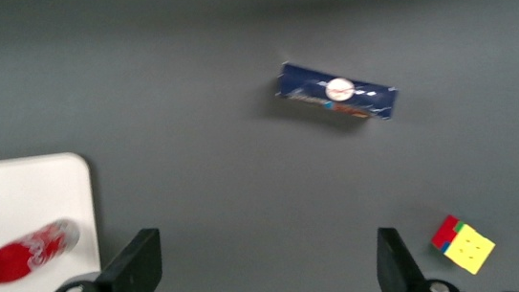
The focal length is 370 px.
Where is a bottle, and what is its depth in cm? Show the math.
Location: (30, 252)
Edges: (18, 240), (33, 270)
Size in pixels = √((33 - 18)² + (270 - 240)²) = 34 px
True size ≈ 4.6 cm
Distance from the camera = focal length × true size / size in pixels = 370 × 4.6 / 34 = 50.1 cm
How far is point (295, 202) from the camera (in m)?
0.601
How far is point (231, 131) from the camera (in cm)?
60.0
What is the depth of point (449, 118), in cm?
60.9
